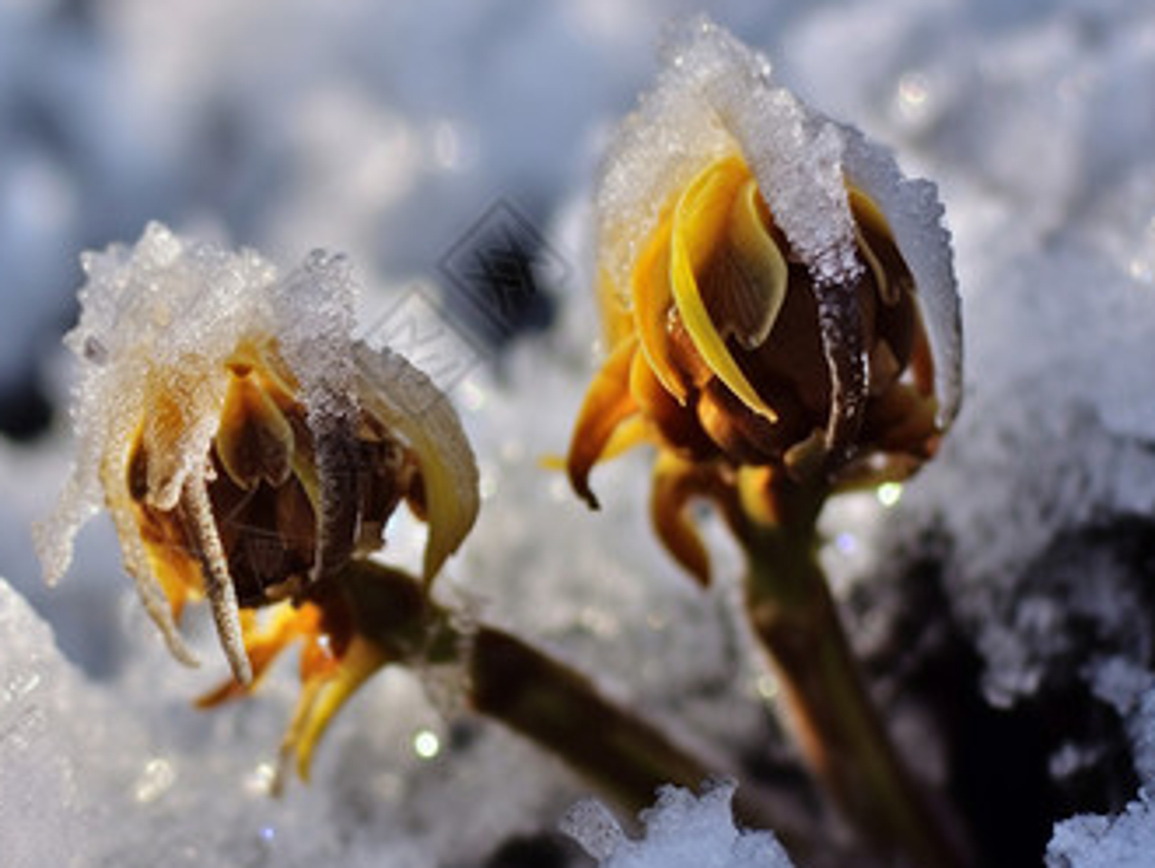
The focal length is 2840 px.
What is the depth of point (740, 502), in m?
0.12
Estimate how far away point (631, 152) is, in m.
0.12
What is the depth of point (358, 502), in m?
0.11
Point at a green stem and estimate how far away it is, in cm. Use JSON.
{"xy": [831, 680], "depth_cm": 13.0}
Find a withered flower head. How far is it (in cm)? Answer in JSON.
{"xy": [764, 295], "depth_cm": 11.2}
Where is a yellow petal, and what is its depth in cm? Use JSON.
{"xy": [726, 274], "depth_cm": 11.3}
